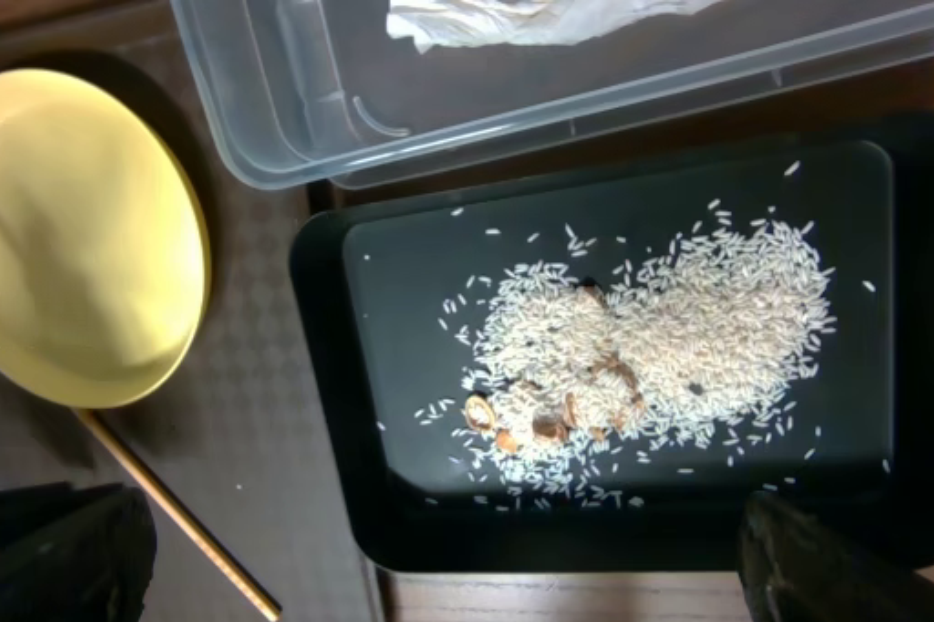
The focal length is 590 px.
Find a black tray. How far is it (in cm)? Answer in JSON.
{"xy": [887, 188], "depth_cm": 24.5}
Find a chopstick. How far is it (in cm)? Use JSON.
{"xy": [157, 491], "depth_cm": 37.4}
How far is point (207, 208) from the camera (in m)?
0.318
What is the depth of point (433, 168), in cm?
28.2
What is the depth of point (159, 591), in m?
0.400
